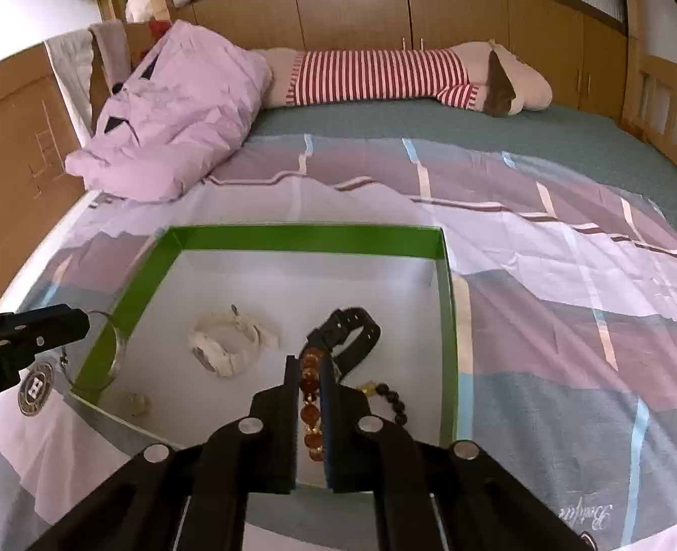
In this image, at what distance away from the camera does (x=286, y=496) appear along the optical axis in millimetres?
176

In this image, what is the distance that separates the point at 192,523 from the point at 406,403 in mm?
204

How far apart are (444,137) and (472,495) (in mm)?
650

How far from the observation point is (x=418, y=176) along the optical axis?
44.8cm

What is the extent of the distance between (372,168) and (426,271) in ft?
0.82

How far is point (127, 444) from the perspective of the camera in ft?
0.65

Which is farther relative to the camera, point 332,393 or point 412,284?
point 412,284

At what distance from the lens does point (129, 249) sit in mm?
395

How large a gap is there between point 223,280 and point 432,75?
2.632ft

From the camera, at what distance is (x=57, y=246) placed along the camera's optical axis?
1.489 ft

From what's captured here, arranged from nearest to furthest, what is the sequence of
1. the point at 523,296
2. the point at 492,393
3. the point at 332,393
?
the point at 332,393, the point at 492,393, the point at 523,296

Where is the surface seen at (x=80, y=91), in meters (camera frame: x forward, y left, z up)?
(0.454, 0.613, 0.467)

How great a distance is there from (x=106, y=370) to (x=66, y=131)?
654mm

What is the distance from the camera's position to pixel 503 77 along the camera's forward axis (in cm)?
63.4

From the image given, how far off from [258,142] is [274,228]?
435mm

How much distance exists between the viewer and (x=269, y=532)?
15.6cm

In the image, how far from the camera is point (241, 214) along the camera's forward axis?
1.387 feet

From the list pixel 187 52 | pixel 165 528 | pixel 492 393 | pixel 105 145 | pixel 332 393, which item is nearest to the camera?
pixel 165 528

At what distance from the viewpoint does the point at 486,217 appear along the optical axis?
0.37m

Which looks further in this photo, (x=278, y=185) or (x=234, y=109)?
(x=234, y=109)

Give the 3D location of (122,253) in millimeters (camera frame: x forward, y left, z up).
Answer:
(392, 330, 38)

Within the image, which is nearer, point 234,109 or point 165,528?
point 165,528

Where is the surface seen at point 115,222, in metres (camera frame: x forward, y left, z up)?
(0.456, 0.405, 0.102)
